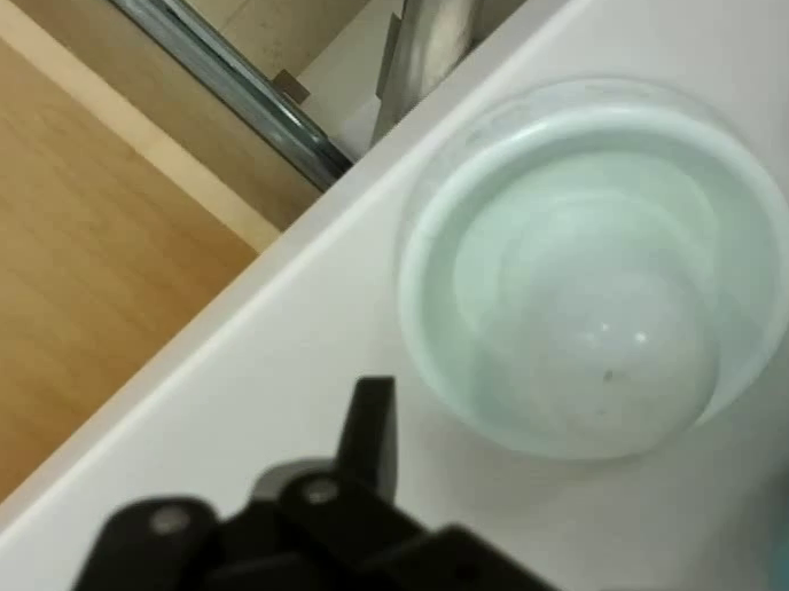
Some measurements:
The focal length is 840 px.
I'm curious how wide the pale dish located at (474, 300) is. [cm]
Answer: 10.4 cm
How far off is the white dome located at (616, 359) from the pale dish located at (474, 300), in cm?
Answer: 5.4 cm
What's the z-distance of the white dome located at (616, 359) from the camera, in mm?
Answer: 183 mm
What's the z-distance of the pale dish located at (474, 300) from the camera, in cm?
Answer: 22.6 cm
